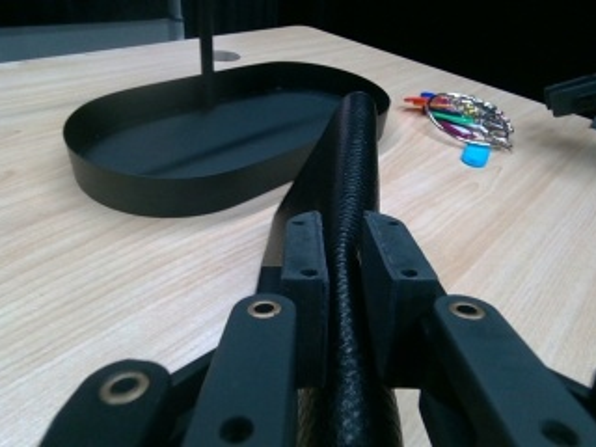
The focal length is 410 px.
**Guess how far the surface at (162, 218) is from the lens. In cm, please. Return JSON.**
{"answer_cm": 26.2}

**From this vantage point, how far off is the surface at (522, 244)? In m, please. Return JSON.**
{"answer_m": 0.279}

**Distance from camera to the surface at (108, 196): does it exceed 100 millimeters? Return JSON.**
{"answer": true}

